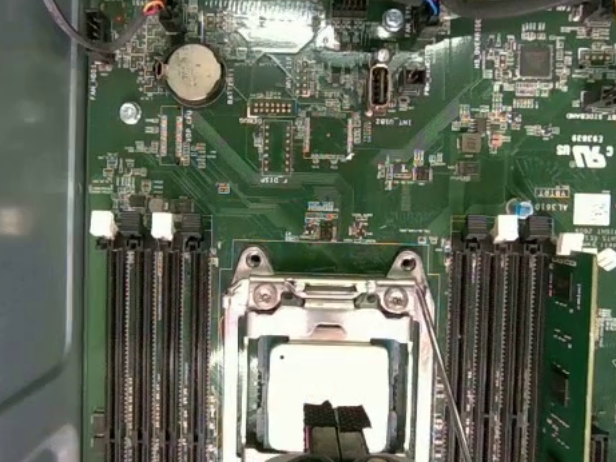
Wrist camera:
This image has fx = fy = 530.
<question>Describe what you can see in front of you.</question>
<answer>A green computer motherboard fills most of the view, with a processor held in a metal socket frame near the bottom centre. Banks of black memory slots stand on both sides of the socket, and a round coin cell battery sits towards the upper left. The dark tips of my gripper are visible at the bottom, over the processor.</answer>
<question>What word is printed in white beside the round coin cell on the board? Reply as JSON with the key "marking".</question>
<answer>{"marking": "BATTERY"}</answer>
<question>Let me know the depth of the surface at (x=517, y=167). (in meters) Reply in plain English.</question>
<answer>It's 0.191 m away.</answer>
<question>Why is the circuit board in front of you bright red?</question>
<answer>The circuit board isn't red; it's green.</answer>
<question>What's the camera depth reading for the surface at (x=299, y=82), in meters? Reply in plain English.</question>
<answer>That's 0.190 m.</answer>
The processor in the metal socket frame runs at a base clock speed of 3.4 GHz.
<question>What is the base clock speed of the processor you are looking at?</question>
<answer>The processor's base clock speed is 3.4 GHz.</answer>
<question>How far is the surface at (x=406, y=298) from where the picture was taken, in meters? Reply in plain English.</question>
<answer>Estimated at 0.188 m.</answer>
<question>Need depth of the point @ (x=329, y=295) from the camera. (in meters) Reply in plain English.</question>
<answer>That's 0.187 m.</answer>
